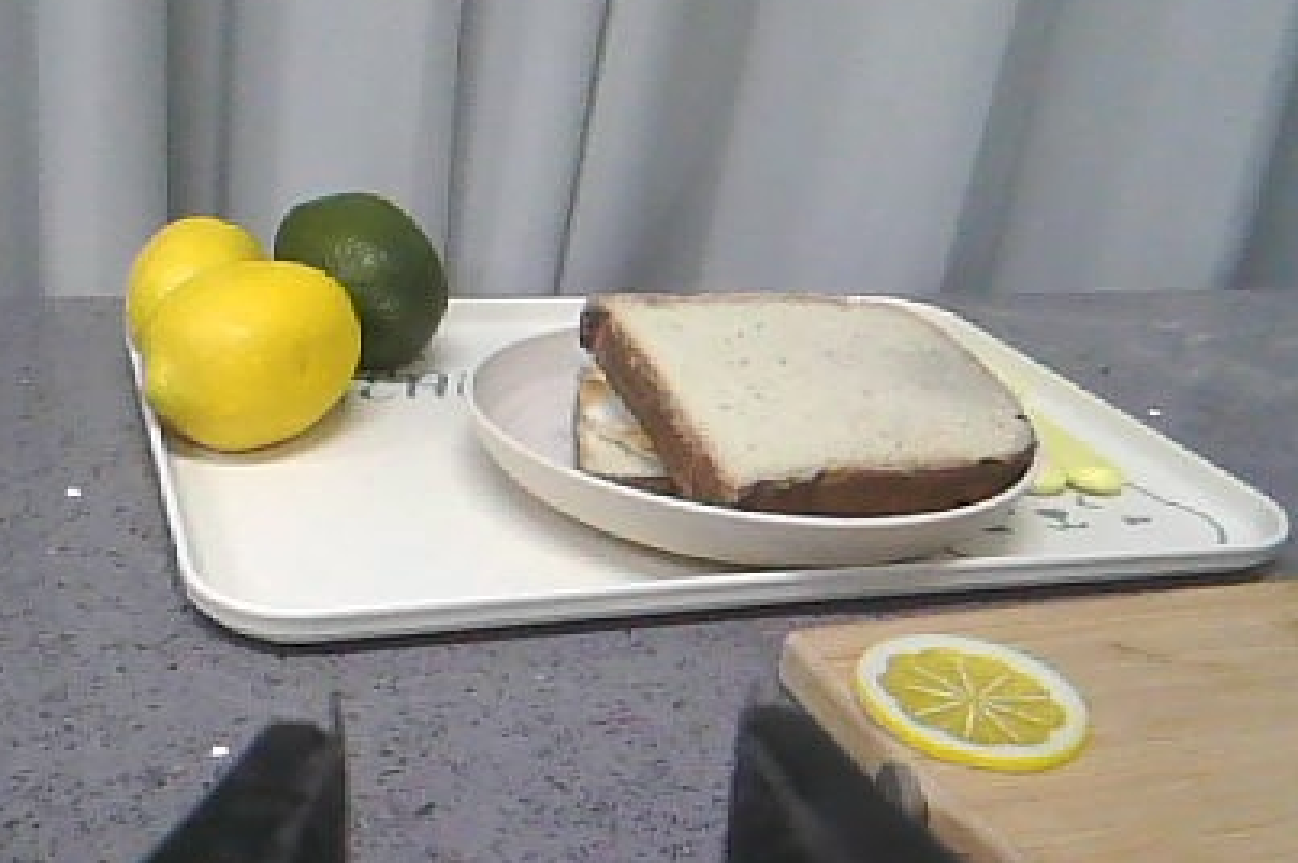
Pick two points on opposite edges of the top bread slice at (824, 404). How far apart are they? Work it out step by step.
Real size ≈ 13.7 cm
Opposite edges: (626, 404), (1019, 404)
Size in the image = 1019 - 626 = 393 px
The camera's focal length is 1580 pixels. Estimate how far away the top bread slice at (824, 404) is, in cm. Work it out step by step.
Depth = focal length · real size / size in the image = 1580 · 13.7 / 393 = 55.1 cm
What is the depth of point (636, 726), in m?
0.41
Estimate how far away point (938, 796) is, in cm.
36.9
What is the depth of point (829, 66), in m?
0.81
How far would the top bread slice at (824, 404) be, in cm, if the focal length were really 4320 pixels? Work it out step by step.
Depth = focal length · real size / size in the image = 4320 · 13.7 / 393 = 150.6 cm
